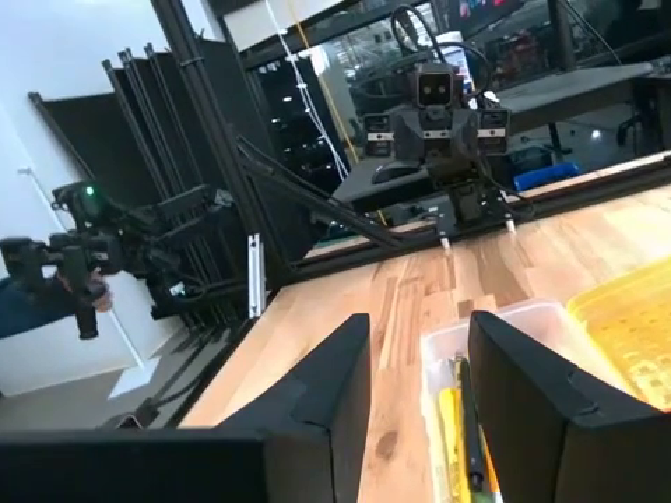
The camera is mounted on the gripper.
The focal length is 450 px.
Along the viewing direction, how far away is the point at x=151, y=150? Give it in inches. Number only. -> 120.8
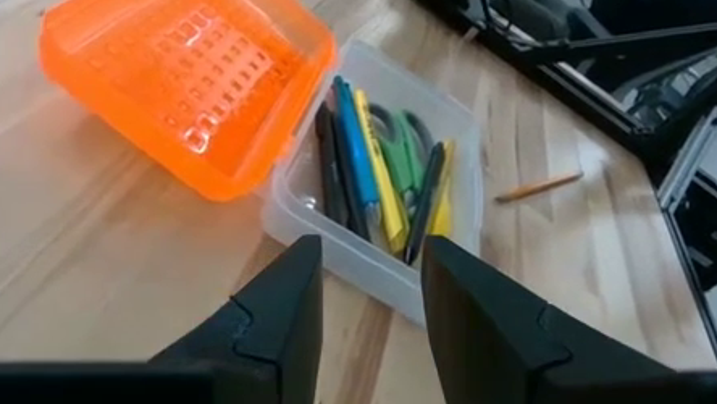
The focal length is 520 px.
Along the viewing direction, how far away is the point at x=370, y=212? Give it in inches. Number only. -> 13.7
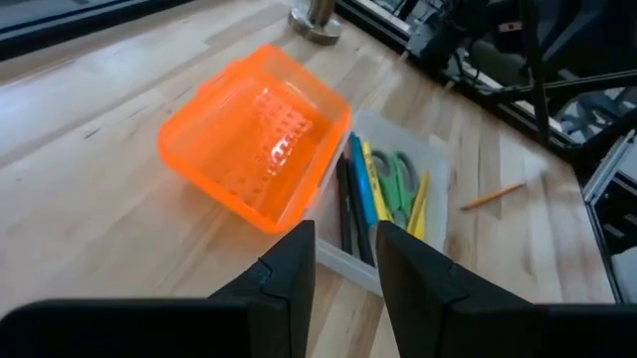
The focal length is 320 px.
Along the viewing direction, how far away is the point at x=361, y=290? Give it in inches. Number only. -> 11.5
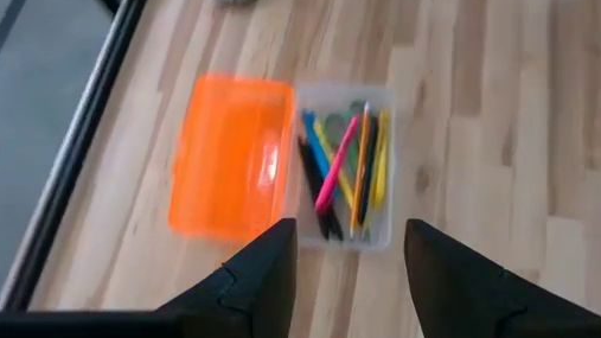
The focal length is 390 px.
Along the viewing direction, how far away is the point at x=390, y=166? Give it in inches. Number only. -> 19.8
